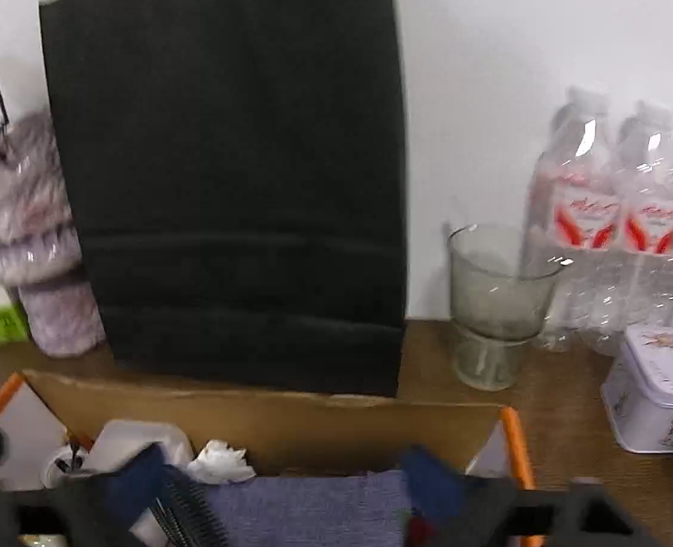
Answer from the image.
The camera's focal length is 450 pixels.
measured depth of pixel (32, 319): 37.7 centimeters
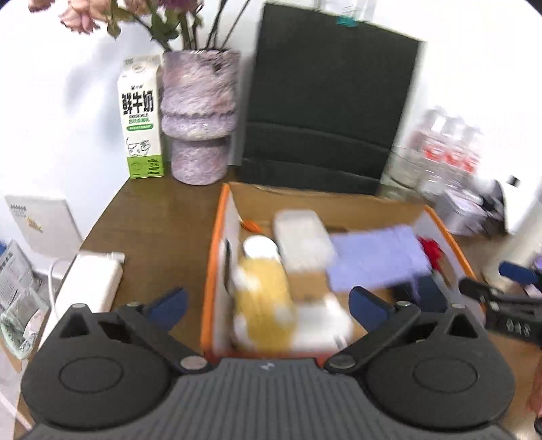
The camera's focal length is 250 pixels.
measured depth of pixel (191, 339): 24.3 centimeters
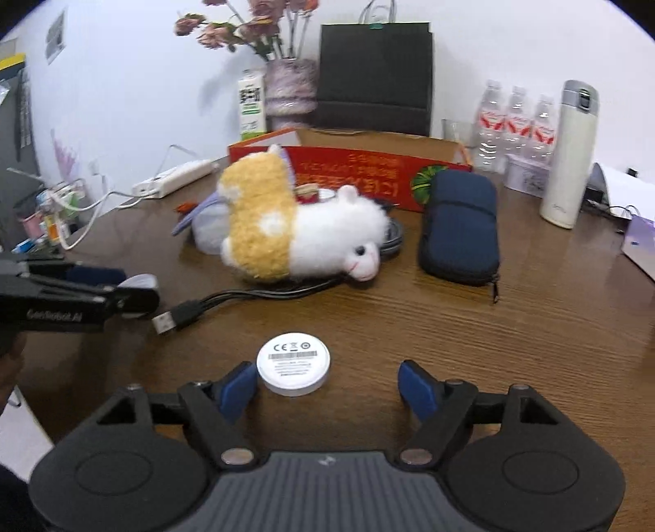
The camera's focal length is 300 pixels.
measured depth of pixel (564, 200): 35.0 centimeters
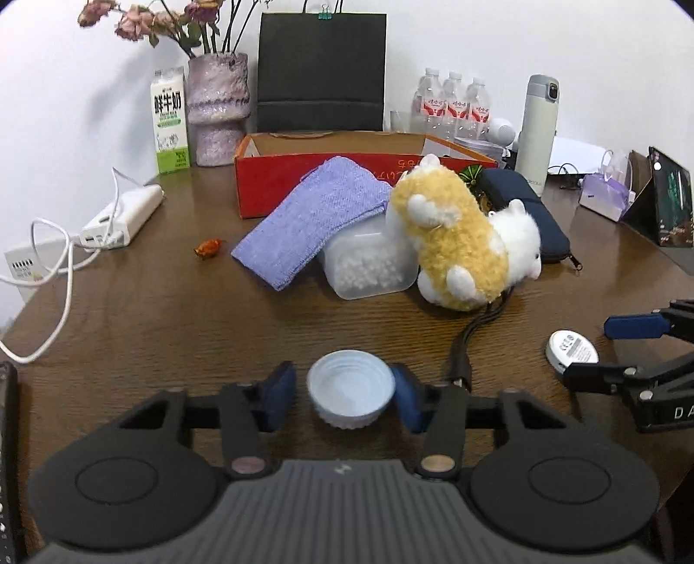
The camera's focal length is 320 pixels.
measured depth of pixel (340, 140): 53.7 centimeters
